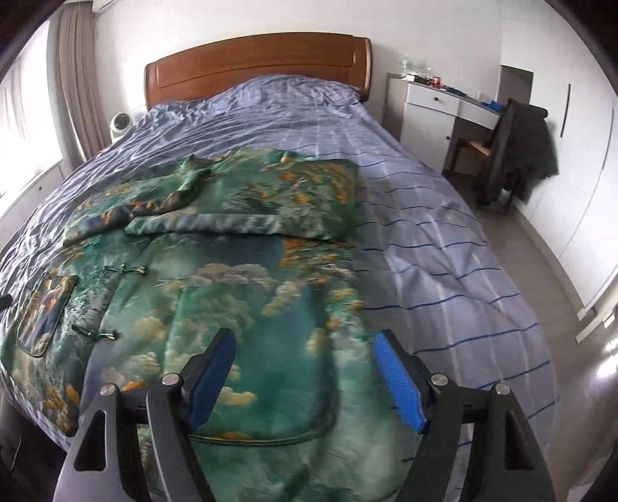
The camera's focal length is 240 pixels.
the spot at (x=430, y=440) distance from lens (mm): 45
estimated depth of the spot at (x=435, y=130) (mm): 1281
z offset the spot at (x=108, y=172) from the spot at (x=433, y=328) (mm): 384
dist the spot at (x=279, y=93) to the spot at (x=435, y=130) (mm): 1094
